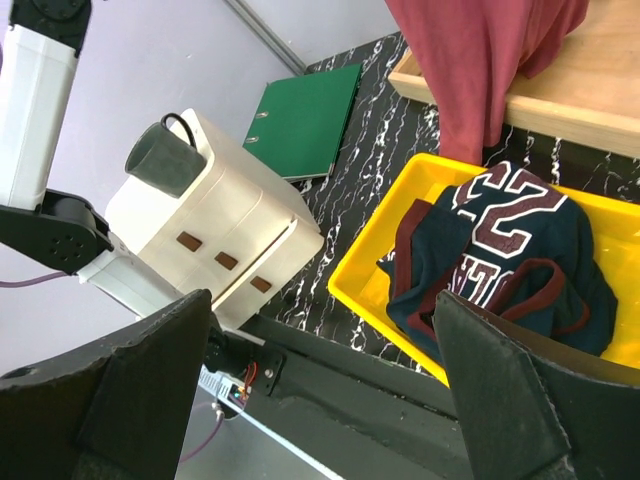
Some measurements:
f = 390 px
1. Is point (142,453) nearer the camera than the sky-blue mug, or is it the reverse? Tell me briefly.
I don't see a sky-blue mug.
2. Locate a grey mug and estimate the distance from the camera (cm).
(161,159), 56.1 centimetres
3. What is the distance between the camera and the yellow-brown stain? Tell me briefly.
The camera can't see the yellow-brown stain from here.
